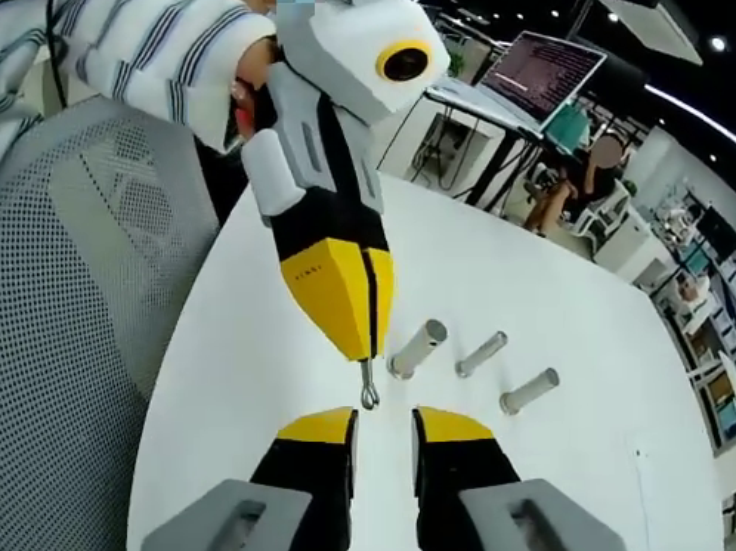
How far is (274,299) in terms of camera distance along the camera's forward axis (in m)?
0.27

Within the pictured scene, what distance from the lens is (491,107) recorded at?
52.2 cm

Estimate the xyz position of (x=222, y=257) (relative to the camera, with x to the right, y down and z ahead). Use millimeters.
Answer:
(-141, -17, 280)

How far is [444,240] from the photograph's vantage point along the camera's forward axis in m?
0.44

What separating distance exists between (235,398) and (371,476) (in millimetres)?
113

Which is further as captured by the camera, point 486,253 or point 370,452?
point 486,253

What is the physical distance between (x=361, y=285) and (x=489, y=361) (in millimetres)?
251

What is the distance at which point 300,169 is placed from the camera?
0.11m

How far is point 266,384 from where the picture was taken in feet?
0.71

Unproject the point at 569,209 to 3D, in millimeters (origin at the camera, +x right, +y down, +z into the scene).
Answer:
(1456, -476, 1889)

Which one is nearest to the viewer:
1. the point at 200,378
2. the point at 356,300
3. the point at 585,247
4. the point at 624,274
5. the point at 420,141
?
the point at 356,300

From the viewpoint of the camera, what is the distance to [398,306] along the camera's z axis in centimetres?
31.8

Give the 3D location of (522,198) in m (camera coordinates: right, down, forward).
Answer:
(1.191, -0.590, 2.159)

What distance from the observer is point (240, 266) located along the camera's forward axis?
280 millimetres

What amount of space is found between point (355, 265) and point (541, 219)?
2119mm

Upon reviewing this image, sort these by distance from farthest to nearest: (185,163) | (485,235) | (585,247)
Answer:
(585,247) > (485,235) > (185,163)

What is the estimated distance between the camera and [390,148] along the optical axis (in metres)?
1.90

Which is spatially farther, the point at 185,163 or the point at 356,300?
the point at 185,163

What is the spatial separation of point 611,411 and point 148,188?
607mm

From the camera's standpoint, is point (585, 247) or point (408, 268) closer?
point (408, 268)

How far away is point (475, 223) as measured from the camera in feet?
1.69

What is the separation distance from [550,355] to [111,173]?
0.50m

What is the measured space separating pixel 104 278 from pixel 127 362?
0.07 m
